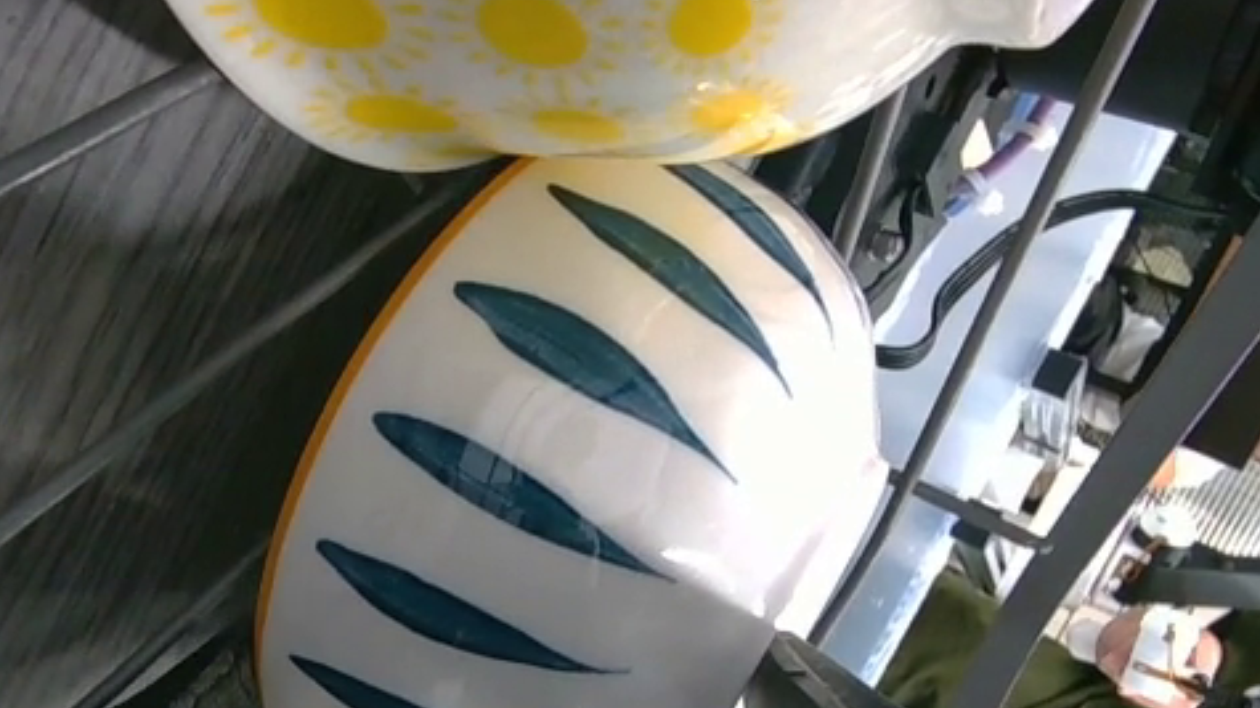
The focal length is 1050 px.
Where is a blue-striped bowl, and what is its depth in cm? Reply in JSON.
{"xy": [595, 468], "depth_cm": 11.2}
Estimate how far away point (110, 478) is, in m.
0.128
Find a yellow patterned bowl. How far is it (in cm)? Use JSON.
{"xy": [436, 14], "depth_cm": 7.8}
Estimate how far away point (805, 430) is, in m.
0.121
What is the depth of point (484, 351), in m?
0.113
